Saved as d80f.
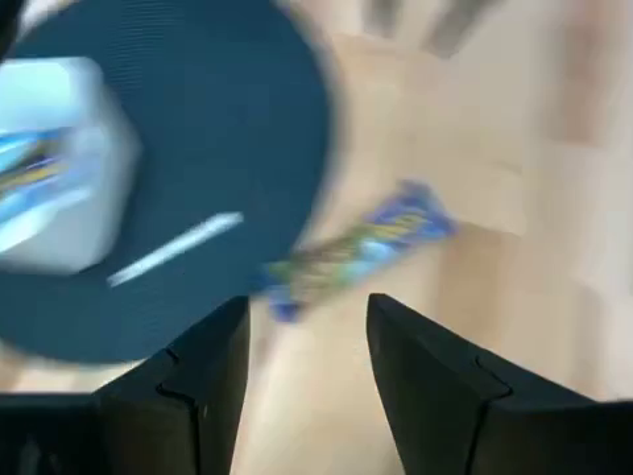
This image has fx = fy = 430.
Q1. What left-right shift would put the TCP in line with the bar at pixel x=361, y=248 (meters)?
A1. right: 0.053

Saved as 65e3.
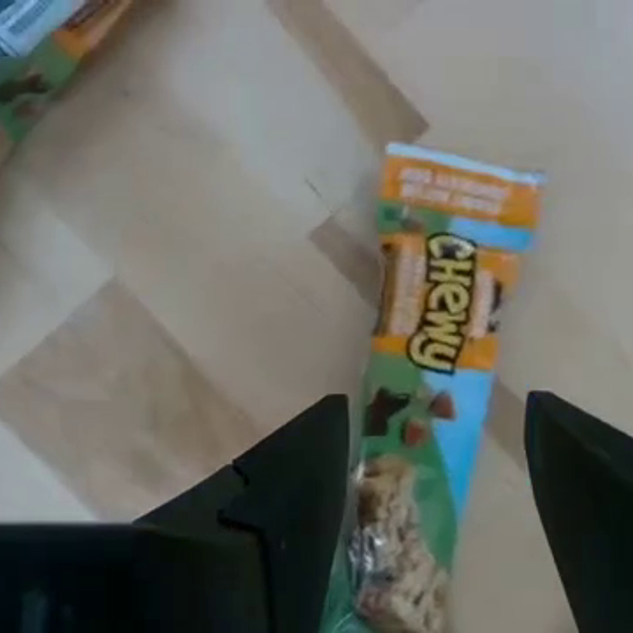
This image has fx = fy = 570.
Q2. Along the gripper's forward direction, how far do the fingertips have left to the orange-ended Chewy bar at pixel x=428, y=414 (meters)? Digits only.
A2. 0.025

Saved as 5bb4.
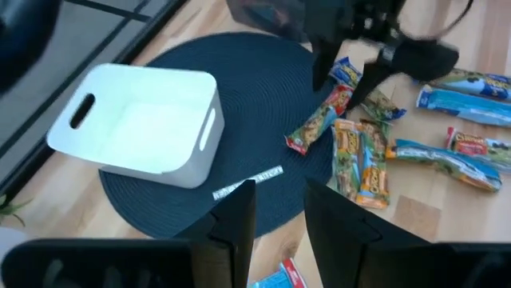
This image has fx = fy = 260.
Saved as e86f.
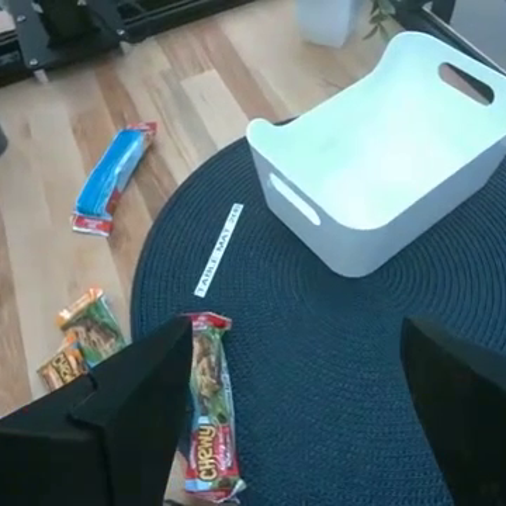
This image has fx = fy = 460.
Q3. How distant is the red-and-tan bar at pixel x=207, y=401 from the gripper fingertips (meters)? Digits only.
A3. 0.217

